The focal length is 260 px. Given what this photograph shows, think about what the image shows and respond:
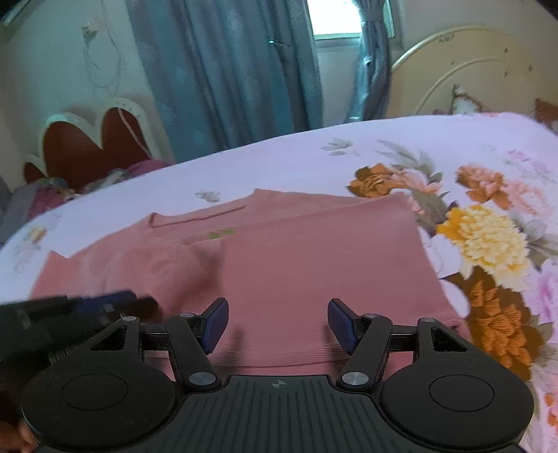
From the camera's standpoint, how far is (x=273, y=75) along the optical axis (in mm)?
1049

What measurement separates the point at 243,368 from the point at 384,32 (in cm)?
137.0

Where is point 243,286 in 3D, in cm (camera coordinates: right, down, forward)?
(-3.2, 4.1, 23.5)

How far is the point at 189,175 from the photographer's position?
466mm

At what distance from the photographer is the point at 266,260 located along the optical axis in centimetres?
25.4

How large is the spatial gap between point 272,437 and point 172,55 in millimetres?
1404

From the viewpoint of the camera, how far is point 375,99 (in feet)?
3.499

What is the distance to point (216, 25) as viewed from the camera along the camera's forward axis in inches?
34.56

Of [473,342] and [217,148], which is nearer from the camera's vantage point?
[473,342]

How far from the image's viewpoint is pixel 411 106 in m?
1.122

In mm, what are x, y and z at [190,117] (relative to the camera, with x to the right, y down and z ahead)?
(-449, -635, 1167)

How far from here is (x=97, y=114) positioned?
3.807 ft

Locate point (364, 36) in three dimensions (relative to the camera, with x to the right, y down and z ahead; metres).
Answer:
(0.401, -0.966, 0.890)

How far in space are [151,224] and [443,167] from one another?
1.473ft

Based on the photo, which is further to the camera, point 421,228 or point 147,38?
point 147,38

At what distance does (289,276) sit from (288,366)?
0.086 m

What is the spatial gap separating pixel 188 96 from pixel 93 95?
2.288 ft

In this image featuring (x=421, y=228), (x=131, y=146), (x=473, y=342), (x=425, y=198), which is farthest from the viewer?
(x=131, y=146)

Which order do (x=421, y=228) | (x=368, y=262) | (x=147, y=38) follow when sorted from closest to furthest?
(x=368, y=262) → (x=421, y=228) → (x=147, y=38)

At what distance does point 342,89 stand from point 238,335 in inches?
52.49

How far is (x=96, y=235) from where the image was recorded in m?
0.386

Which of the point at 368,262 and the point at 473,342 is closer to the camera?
the point at 473,342

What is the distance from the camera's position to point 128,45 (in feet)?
3.082
